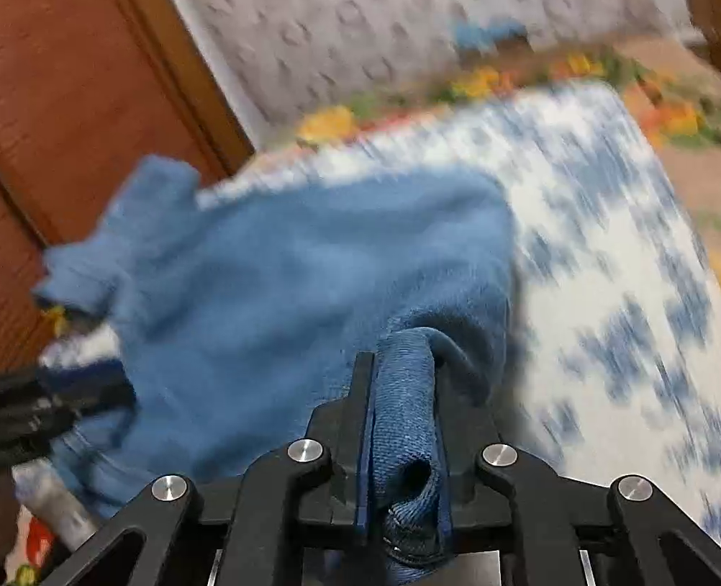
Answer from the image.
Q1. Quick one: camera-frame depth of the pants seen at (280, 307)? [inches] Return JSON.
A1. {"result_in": 9}

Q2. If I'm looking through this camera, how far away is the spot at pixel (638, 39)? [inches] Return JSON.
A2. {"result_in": 41}

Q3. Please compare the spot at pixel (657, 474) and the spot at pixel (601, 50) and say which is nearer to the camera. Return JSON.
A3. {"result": "spot at pixel (657, 474)"}

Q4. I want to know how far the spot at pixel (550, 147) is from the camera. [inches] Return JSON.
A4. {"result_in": 12}

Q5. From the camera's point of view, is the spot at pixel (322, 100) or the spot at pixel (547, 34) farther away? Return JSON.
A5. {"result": "spot at pixel (322, 100)"}

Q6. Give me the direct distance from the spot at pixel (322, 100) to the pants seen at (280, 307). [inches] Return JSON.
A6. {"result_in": 89}

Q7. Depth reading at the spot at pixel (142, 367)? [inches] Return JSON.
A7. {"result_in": 11}

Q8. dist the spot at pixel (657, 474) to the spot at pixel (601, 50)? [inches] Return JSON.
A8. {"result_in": 54}

